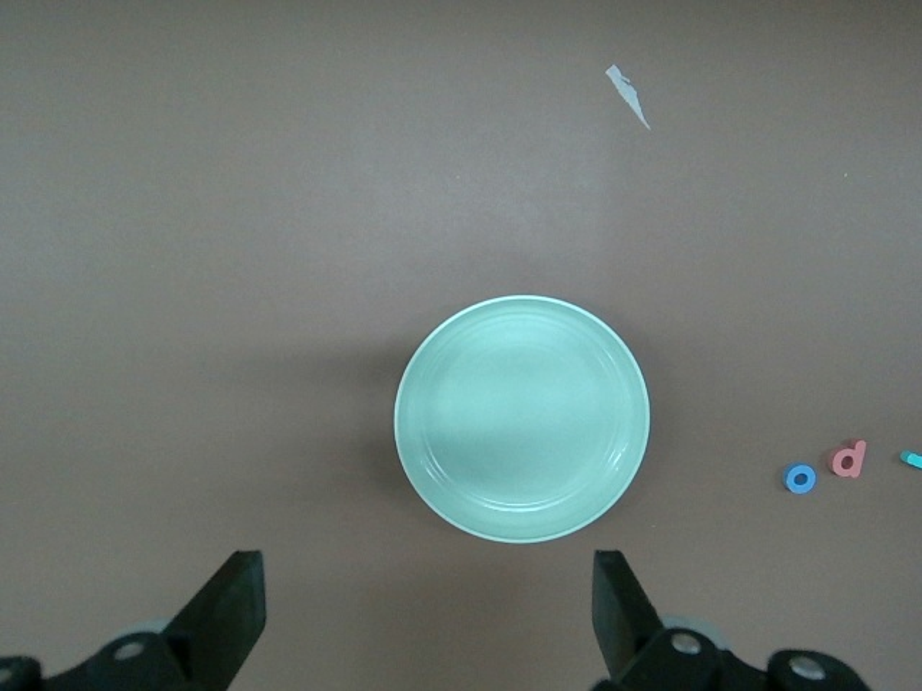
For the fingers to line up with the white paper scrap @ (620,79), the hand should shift 12.8 centimeters right.
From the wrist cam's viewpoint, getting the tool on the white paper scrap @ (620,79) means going up.
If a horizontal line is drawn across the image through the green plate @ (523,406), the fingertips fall below it.
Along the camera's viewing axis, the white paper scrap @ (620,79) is 42.4 centimeters out.
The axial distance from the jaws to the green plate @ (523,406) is 28.9 centimeters.
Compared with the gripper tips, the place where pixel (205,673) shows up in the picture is lower.
